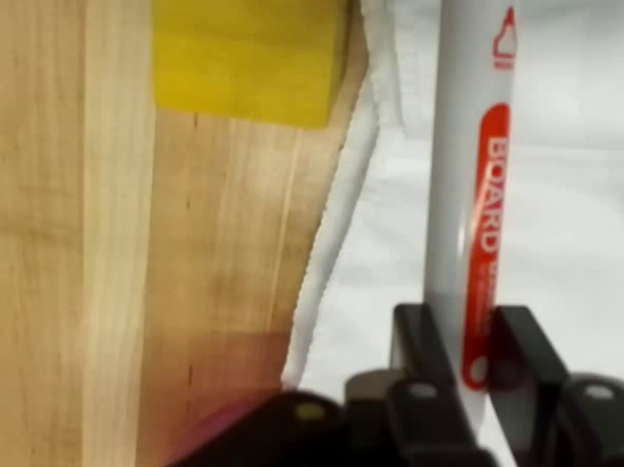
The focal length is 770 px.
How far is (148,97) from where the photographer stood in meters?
0.280

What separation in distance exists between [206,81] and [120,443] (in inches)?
8.12

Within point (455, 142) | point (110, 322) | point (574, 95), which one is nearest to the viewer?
point (455, 142)

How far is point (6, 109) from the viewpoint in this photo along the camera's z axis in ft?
0.957

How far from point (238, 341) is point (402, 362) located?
0.184 m

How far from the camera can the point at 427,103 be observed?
254mm

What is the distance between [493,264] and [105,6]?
17.2cm

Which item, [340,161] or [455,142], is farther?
[340,161]

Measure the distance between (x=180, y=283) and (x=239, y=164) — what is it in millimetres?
60

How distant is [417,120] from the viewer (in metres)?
0.258

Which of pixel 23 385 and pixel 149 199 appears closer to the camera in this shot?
pixel 149 199

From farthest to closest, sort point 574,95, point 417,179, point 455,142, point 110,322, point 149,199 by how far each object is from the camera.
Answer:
point 110,322
point 149,199
point 417,179
point 574,95
point 455,142

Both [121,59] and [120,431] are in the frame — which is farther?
[120,431]

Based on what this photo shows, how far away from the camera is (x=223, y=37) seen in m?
0.216

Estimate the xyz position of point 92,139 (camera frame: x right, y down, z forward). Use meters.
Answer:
(-0.081, -0.035, 0.291)

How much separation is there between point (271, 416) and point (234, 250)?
7.45 inches

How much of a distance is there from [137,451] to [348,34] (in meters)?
0.223

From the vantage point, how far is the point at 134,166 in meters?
0.293

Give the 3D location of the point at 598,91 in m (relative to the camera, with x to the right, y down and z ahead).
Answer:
(0.089, -0.044, 0.241)

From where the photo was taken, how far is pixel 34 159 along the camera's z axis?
0.299 meters

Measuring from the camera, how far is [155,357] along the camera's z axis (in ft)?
1.094

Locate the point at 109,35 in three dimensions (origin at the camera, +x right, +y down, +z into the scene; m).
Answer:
(-0.069, -0.068, 0.272)

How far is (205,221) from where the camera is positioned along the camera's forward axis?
298 millimetres
